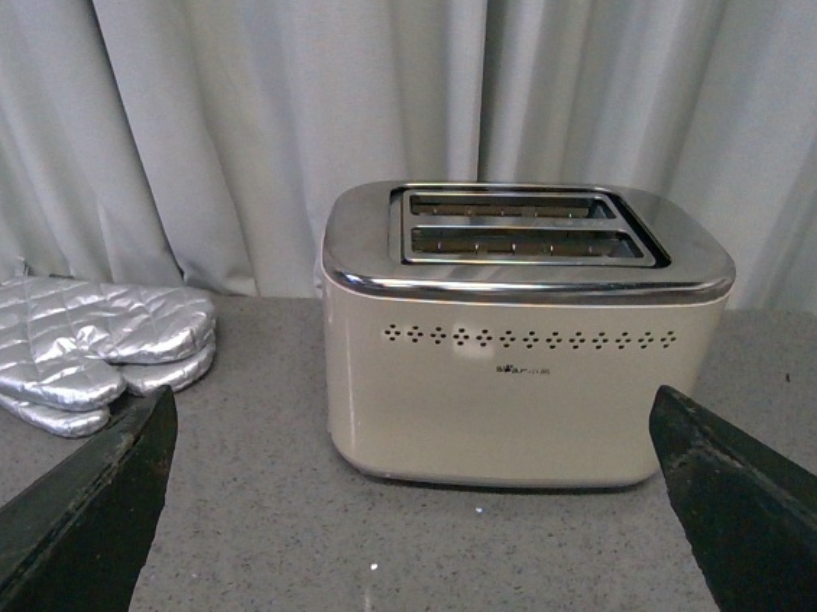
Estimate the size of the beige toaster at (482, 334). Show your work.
True size ≈ 23.0 cm
Edge pixels: (326, 333), (711, 337)
Size in the image = √((711 − 326)² + (337 − 333)²) = 385 px
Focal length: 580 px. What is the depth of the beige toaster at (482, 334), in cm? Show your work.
Depth = focal length × true size ÷ size in the image = 580 × 23.0 ÷ 385 = 34.6 cm
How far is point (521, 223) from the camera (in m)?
0.383
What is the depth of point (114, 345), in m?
0.507
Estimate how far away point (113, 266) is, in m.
0.632
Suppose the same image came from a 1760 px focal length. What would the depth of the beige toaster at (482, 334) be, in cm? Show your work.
Depth = focal length × true size ÷ size in the image = 1760 × 23.0 ÷ 385 = 105.1 cm
